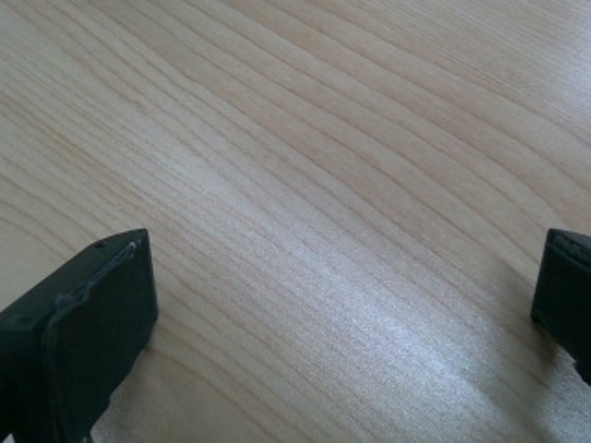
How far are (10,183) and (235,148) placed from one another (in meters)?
0.066

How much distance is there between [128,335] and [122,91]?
91 mm

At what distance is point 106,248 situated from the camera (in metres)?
0.076

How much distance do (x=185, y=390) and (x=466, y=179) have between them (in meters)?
0.092

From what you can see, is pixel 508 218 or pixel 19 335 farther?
pixel 508 218

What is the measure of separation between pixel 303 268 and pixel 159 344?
0.039 meters

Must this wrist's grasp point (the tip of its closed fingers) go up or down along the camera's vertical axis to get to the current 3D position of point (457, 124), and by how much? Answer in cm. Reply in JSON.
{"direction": "up", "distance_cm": 3.7}

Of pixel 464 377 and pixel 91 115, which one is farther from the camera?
pixel 91 115

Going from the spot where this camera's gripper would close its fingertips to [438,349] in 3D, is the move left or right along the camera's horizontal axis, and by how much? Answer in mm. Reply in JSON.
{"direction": "right", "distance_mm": 21}

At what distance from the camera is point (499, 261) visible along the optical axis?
10.2cm

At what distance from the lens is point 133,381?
0.093 meters

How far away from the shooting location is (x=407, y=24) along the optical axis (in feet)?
0.473

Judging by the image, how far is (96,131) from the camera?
126 mm

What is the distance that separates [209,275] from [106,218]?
3.5cm

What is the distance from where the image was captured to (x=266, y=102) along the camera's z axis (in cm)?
12.9

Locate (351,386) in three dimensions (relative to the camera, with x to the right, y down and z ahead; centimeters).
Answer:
(1.3, 3.7, 9.0)

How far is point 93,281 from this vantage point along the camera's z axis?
6.5cm

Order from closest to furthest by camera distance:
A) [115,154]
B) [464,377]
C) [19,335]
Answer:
1. [19,335]
2. [464,377]
3. [115,154]

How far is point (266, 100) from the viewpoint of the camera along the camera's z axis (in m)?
0.130

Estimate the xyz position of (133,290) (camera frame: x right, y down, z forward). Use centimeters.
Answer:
(-3.1, 1.3, 7.7)

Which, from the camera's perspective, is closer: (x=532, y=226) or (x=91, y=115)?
(x=532, y=226)

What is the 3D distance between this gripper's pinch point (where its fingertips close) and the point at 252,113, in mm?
51

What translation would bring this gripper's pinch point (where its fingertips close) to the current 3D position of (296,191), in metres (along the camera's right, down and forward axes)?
(-0.012, -0.015, 0.002)

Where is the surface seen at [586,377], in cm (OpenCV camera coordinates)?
(5.1, 2.7, 6.8)

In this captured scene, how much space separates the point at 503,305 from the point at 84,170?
4.77 inches

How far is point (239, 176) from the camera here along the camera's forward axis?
0.117 meters

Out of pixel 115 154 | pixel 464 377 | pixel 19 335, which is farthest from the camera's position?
pixel 115 154
